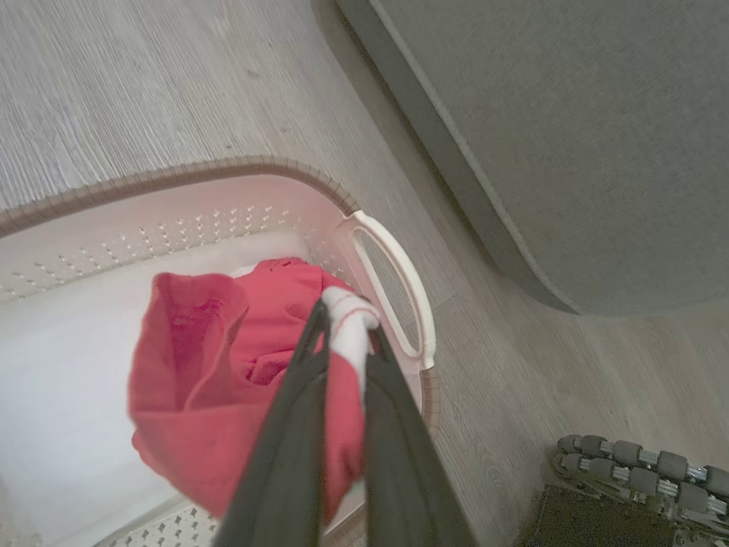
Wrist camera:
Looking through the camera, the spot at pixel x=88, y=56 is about 373 millimeters away.
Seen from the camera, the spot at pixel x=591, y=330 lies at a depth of 540 millimeters.
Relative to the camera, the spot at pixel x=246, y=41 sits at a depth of 445 millimeters.
